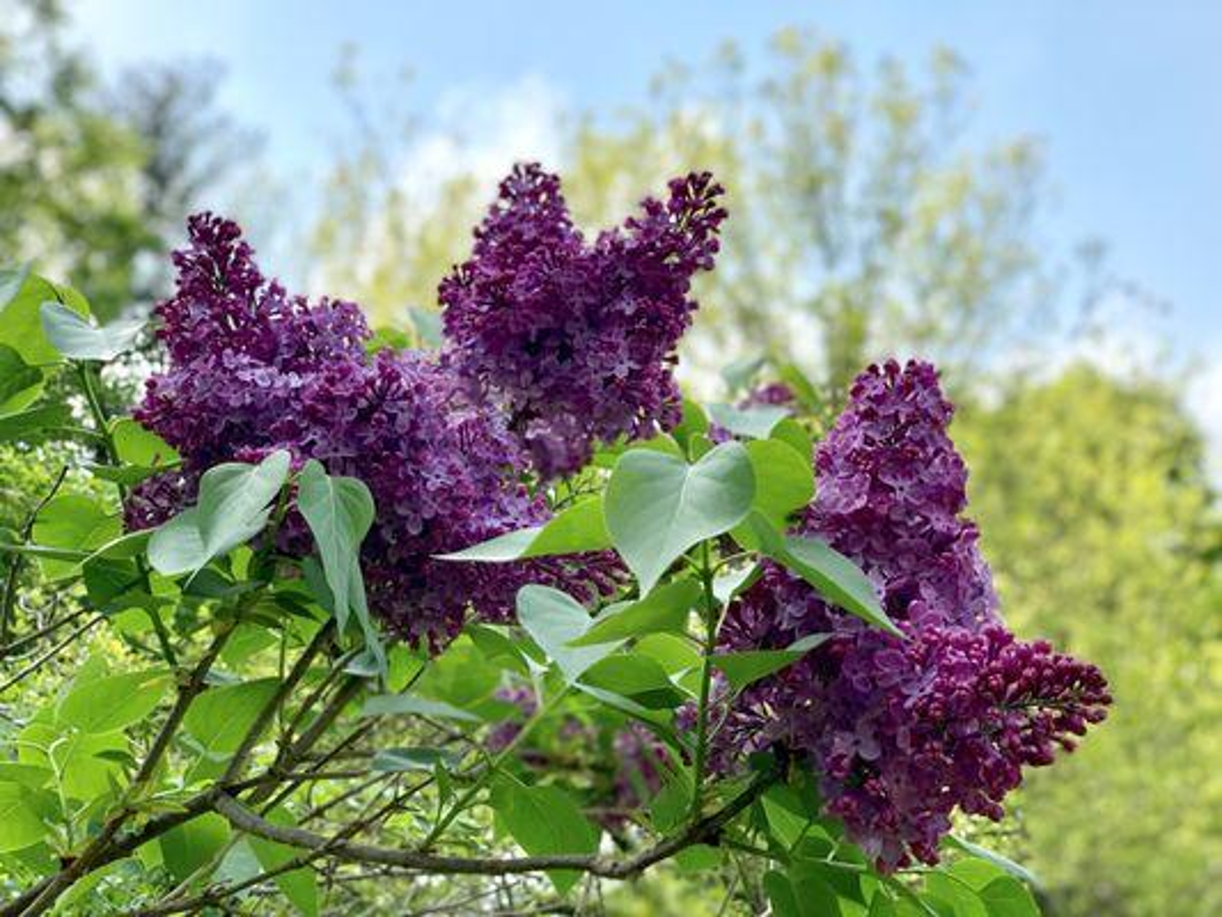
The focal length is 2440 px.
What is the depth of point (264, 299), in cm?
89.8
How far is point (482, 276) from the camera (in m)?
0.903
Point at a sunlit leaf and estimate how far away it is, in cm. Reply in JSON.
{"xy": [675, 505], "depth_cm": 74.2}
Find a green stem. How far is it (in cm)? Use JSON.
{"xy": [113, 457], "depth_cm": 93.6}
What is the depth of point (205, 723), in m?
0.930
